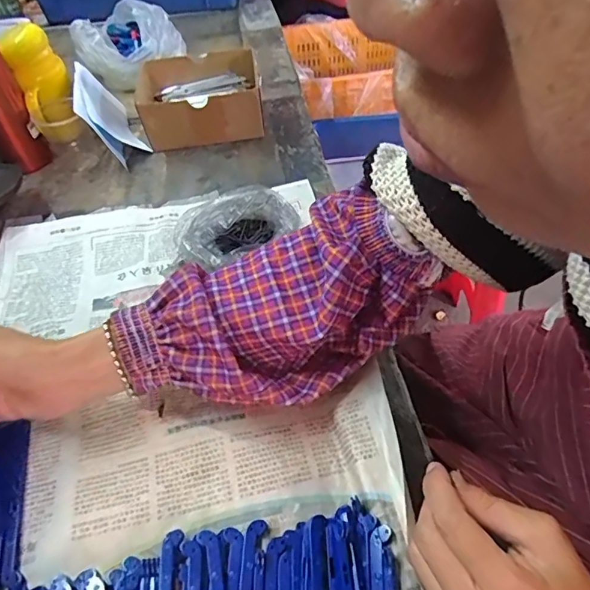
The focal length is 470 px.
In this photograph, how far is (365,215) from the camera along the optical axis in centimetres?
31.9

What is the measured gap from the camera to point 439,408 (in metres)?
0.538

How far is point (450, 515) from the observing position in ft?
0.791

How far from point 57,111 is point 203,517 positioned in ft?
1.798

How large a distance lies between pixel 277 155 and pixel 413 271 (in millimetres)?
351

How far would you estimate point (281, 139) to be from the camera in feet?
2.092

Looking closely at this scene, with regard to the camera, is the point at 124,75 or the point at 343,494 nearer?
the point at 343,494

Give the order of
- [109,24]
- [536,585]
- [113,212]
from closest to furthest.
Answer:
1. [536,585]
2. [113,212]
3. [109,24]

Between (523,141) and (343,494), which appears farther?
(343,494)

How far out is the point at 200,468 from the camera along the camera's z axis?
344 mm

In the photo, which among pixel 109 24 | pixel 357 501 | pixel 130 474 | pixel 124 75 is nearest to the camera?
pixel 357 501

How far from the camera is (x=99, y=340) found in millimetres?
335

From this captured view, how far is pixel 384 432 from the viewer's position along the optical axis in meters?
0.336

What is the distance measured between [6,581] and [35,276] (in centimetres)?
29.3

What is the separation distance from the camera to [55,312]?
1.484ft

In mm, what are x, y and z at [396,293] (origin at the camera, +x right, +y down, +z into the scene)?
(73, -1, 337)

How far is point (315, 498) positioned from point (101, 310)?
269 mm

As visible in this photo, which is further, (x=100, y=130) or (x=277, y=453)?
(x=100, y=130)

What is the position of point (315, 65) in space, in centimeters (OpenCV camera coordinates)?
(5.2, -59.1, 121.8)

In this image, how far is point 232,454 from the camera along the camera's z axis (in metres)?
0.347

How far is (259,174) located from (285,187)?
0.150 ft

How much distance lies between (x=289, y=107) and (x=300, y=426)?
19.77 inches

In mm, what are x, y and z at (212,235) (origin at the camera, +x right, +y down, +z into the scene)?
(-82, -59, 467)
